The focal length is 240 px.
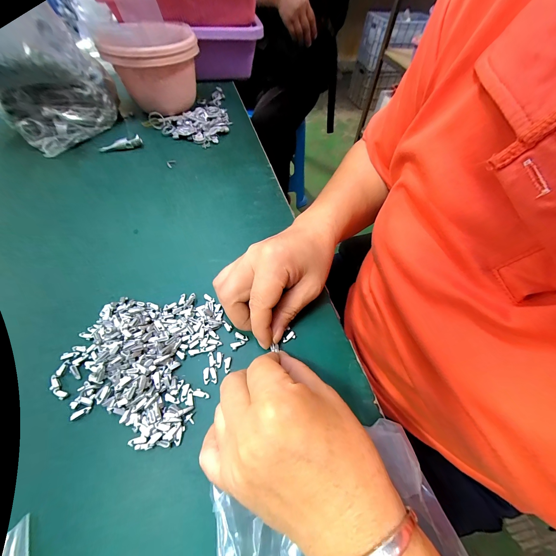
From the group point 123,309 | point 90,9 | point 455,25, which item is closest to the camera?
point 455,25

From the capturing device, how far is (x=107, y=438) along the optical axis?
167 mm

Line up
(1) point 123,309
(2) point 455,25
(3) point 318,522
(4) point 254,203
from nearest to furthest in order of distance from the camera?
(3) point 318,522
(2) point 455,25
(1) point 123,309
(4) point 254,203

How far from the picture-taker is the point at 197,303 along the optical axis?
0.23m

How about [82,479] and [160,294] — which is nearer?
[82,479]

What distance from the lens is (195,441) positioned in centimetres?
16.9

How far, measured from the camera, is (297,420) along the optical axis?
0.379 feet

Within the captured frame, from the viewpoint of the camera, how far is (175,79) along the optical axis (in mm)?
397

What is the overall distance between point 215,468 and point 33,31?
53.1 cm

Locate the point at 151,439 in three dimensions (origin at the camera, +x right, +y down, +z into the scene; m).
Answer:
(-0.088, 0.112, 0.164)

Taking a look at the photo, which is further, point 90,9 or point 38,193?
point 90,9

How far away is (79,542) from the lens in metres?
0.14

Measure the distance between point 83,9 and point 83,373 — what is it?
935 mm

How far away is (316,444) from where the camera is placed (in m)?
0.11

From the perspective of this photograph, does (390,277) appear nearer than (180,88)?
Yes

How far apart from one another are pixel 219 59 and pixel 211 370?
602mm

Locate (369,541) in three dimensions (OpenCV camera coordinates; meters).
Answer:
(0.039, 0.112, 0.101)

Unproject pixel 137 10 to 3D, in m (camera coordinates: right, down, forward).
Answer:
(-0.231, -0.439, 0.389)

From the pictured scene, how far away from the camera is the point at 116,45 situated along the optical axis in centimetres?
34.2

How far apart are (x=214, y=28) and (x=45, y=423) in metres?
0.64

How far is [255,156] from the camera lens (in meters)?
0.38

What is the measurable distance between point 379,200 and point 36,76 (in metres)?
0.47
